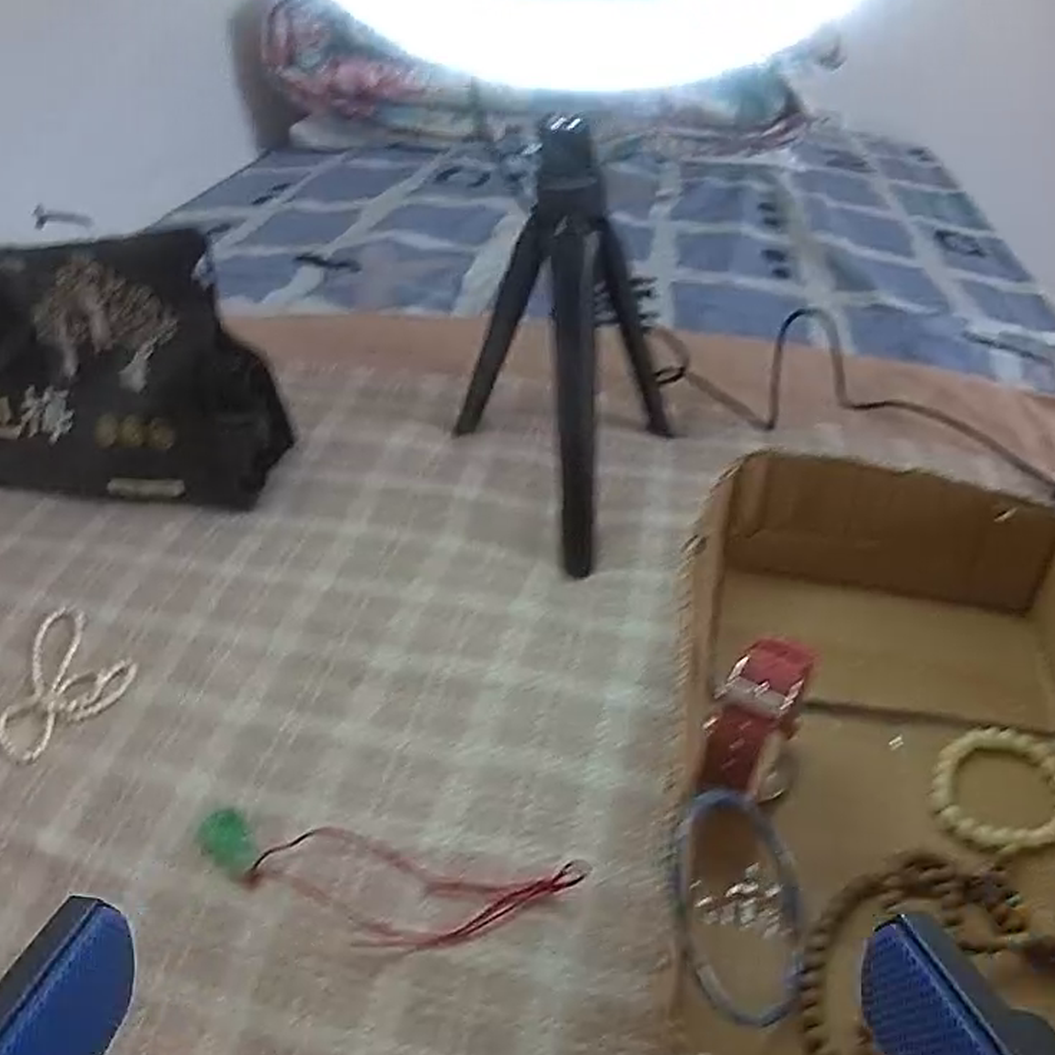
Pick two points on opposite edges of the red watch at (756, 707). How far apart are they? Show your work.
Real size ≈ 5.1 cm
Opposite edges: (730, 789), (778, 640)
Size in the image = sqrt((778 - 730)^2 + (789 - 640)^2) = 157 px
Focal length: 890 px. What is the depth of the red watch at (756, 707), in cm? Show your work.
Distance from the camera = focal length * real size / size in the image = 890 * 5.1 / 157 = 28.9 cm
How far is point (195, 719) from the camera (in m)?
0.342
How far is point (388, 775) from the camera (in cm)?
32.1
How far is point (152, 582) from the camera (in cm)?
40.5
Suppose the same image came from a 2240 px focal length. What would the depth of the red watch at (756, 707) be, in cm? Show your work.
Distance from the camera = focal length * real size / size in the image = 2240 * 5.1 / 157 = 72.8 cm
